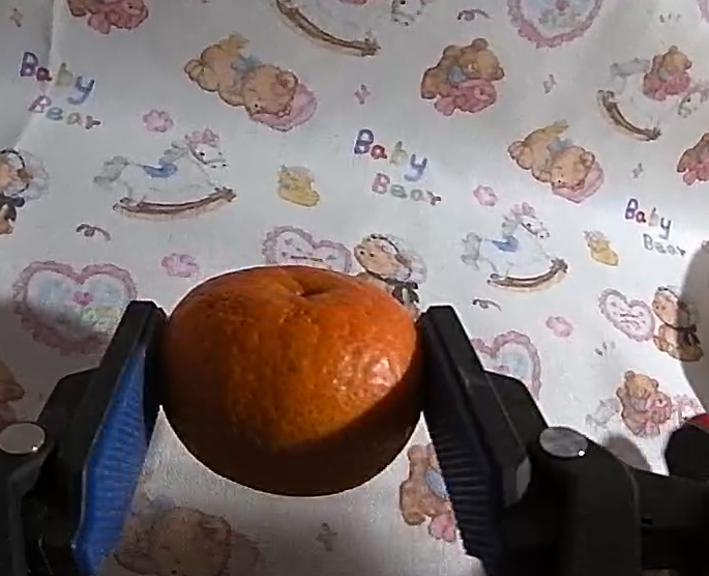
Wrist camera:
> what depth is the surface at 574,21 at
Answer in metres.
Depth: 0.206m.
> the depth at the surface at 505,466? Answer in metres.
Maybe 0.082m.
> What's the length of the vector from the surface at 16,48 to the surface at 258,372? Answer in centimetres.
I get 17.9cm.
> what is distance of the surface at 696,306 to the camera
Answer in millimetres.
Close to 259mm.
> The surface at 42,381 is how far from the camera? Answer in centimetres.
Maybe 15.6cm.
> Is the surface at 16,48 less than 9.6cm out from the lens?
No.
